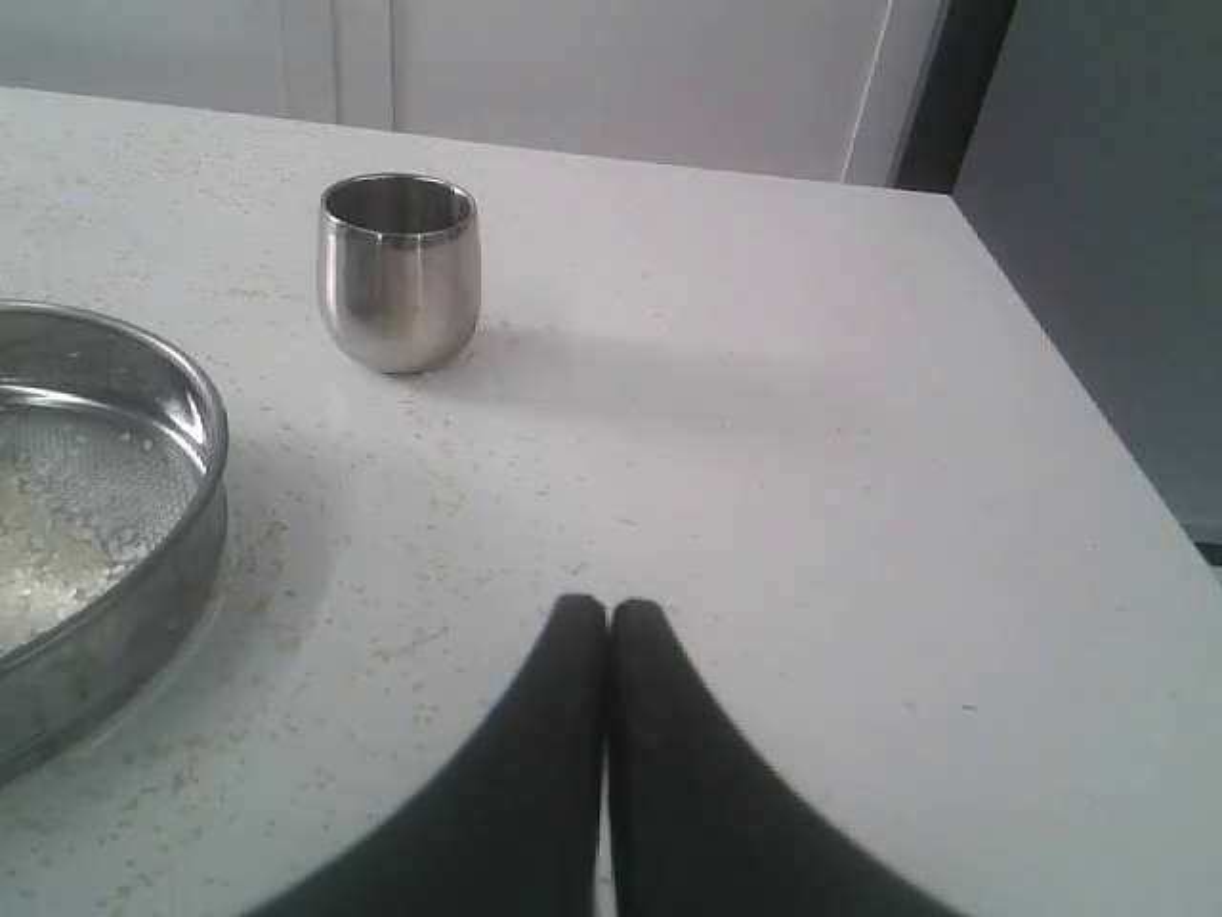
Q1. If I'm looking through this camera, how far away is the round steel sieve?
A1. Its depth is about 34.4 cm.

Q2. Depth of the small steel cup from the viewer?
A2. 41.0 cm, roughly.

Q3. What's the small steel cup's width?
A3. Just about 7.2 cm.

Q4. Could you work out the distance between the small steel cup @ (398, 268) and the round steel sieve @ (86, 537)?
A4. I get 16.0 cm.

